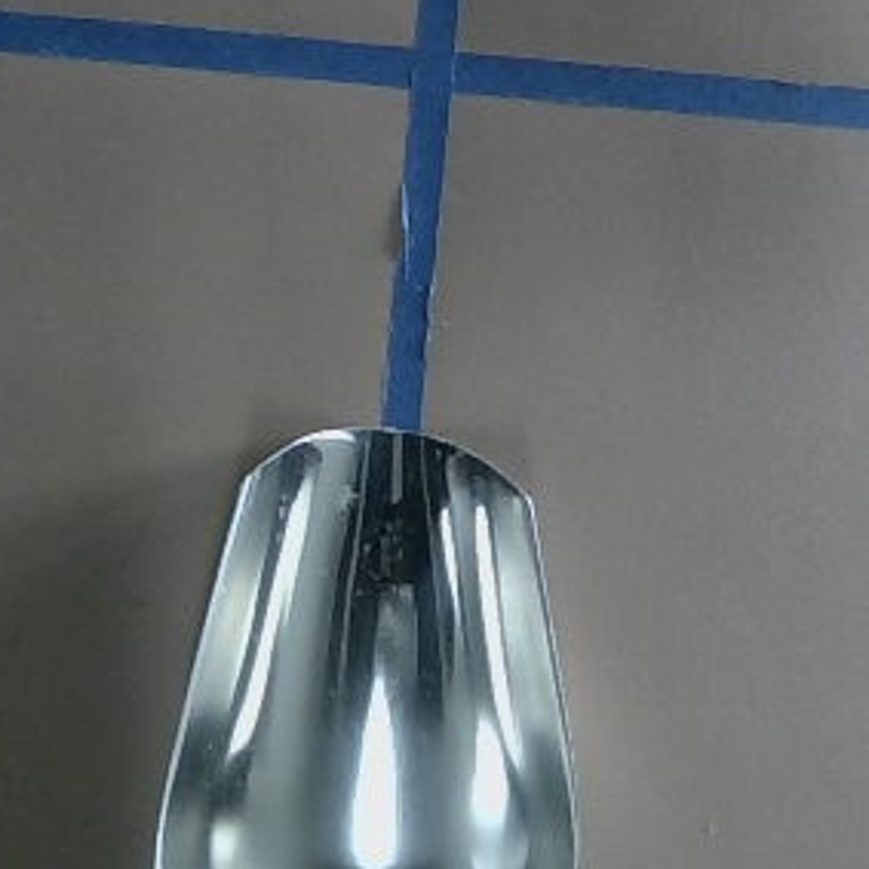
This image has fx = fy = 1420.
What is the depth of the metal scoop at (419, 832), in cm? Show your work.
Physical size ≈ 9.6 cm
Edge pixels: (171, 783), (571, 863)
Size in pixels = sqrt((571 - 171)^2 + (863 - 783)^2) = 408 px
Distance from the camera = focal length * physical size / size in pixels = 1420 * 9.6 / 408 = 33.4 cm
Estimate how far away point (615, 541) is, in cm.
36.2
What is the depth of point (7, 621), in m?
0.358
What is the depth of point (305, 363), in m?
0.355
